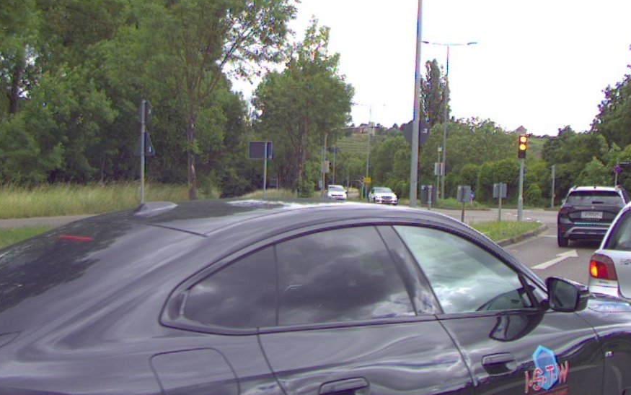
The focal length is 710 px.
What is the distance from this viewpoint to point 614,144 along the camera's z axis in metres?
48.2

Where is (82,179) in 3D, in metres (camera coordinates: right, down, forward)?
(-12.15, -0.89, 35.63)

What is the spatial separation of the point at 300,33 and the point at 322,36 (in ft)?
3.65

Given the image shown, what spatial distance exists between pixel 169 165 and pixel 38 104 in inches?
671

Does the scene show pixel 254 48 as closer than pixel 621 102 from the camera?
Yes

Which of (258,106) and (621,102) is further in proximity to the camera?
(621,102)

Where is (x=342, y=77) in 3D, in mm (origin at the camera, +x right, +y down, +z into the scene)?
(1223, -5636, 35097)

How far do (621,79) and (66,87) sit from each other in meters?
43.3

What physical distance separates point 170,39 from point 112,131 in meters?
17.1

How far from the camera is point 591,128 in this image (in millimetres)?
59724

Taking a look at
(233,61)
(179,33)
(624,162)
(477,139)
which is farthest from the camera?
(477,139)

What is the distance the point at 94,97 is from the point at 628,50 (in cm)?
4152

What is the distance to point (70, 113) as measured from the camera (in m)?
32.7

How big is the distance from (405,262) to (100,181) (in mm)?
30838

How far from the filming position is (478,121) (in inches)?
3162

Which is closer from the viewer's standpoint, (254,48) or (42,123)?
(254,48)

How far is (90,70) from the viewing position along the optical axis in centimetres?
3445

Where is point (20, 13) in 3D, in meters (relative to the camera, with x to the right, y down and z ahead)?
(-6.30, -3.77, 14.41)

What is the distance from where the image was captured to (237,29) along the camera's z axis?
2397cm

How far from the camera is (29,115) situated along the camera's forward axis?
31.0 m

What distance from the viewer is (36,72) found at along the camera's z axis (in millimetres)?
38123

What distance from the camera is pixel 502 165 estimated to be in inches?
2572

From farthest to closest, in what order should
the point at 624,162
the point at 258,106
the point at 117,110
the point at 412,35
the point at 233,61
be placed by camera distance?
1. the point at 624,162
2. the point at 258,106
3. the point at 117,110
4. the point at 233,61
5. the point at 412,35
